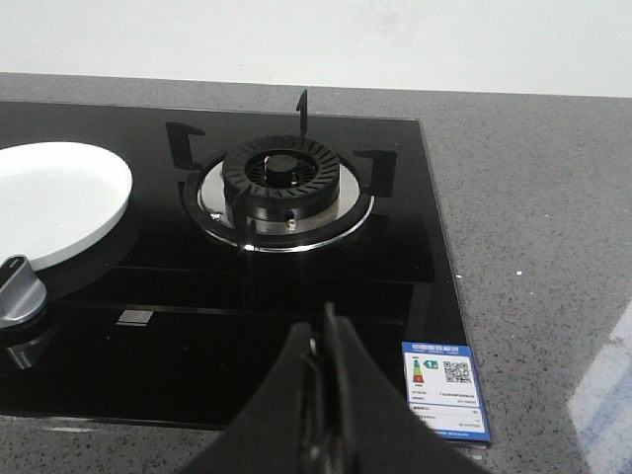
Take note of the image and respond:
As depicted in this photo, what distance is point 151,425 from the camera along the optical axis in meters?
0.29

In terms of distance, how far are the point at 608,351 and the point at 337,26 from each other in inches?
19.52

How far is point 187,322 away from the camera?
345mm

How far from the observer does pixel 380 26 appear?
64.2cm

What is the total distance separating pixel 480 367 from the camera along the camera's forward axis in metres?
0.33

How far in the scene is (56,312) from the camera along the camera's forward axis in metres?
0.35

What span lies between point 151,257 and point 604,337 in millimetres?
345

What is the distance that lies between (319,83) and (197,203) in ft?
1.09

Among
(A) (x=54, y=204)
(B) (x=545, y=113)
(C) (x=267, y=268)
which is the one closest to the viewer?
(C) (x=267, y=268)

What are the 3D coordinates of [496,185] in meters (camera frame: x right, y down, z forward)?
(0.185, -0.041, 0.493)

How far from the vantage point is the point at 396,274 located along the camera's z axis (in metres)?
0.38

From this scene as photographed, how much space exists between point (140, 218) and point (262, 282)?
0.14 metres

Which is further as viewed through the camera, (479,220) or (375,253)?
(479,220)

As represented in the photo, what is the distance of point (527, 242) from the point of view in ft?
1.40

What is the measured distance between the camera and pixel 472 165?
52.3 centimetres

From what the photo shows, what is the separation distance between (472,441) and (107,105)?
545 mm

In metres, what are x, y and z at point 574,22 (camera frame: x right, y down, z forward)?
(0.334, -0.260, 0.626)

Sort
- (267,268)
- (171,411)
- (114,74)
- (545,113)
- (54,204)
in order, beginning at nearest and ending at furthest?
(171,411) → (267,268) → (54,204) → (545,113) → (114,74)

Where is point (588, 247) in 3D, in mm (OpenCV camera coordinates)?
(237, 19, 423)

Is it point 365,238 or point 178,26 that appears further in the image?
point 178,26

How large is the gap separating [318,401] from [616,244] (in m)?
0.43

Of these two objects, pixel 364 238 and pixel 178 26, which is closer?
pixel 364 238

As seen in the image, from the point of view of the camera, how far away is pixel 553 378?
0.32 meters
